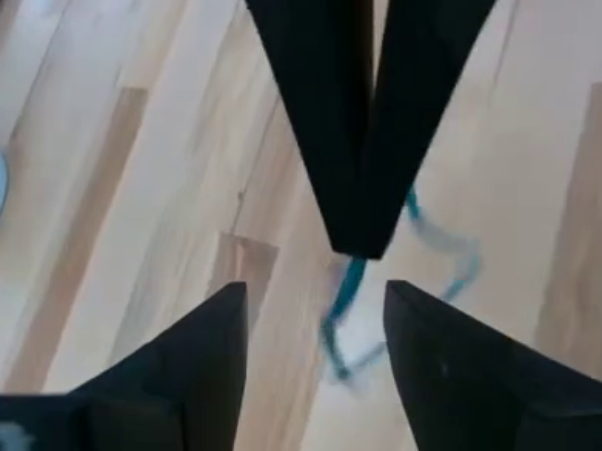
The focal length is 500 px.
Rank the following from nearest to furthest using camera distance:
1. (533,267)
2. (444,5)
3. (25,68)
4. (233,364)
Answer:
(444,5)
(233,364)
(533,267)
(25,68)

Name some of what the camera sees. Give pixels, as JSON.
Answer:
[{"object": "teal band", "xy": [351, 291]}]

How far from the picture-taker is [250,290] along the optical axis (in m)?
0.279

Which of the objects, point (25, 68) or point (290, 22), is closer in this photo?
point (290, 22)

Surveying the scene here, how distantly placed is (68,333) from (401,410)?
21.5 cm

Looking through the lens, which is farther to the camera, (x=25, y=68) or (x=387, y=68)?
(x=25, y=68)

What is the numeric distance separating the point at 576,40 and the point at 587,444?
25.3cm

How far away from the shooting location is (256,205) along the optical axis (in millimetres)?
291

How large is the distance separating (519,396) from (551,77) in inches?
9.08

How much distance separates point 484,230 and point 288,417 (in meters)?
0.134

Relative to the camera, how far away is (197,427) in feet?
0.203

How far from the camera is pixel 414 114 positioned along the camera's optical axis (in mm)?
72

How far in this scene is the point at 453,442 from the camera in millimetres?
78

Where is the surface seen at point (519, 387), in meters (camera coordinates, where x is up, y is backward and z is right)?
(-0.020, -0.064, 0.027)

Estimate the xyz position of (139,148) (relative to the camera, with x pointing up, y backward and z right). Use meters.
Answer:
(0.053, -0.336, -0.111)

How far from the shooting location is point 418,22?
0.213 ft

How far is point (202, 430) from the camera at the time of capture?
0.210 feet

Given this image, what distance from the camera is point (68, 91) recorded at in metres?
0.378
